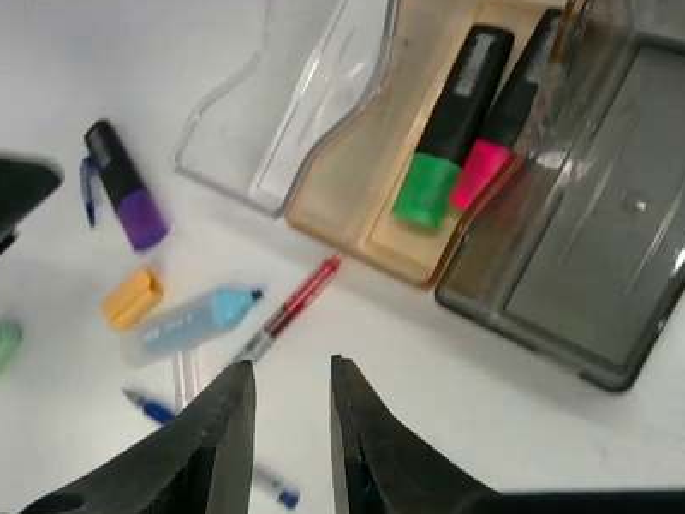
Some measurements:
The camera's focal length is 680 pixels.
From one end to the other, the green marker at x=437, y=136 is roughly 0.103 m.
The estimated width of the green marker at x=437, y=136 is 0.024 m.
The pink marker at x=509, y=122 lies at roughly 0.311 m from the camera.
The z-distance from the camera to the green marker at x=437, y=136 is 0.330 m.
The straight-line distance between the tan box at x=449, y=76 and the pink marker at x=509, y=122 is 0.044 m.
